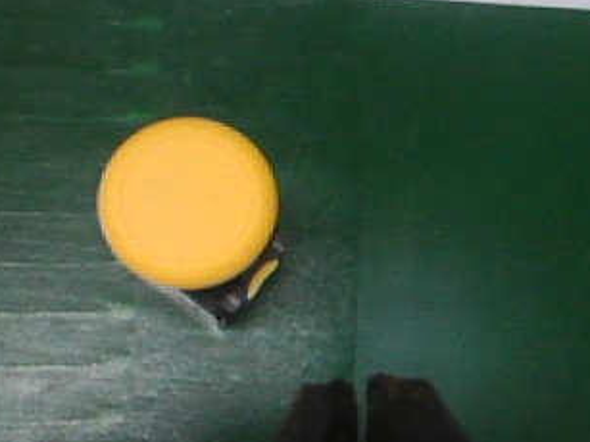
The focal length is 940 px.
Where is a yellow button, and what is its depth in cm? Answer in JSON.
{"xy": [189, 202], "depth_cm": 20.3}
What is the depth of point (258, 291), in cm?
27.6
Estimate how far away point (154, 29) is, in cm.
28.9
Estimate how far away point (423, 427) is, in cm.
9.7
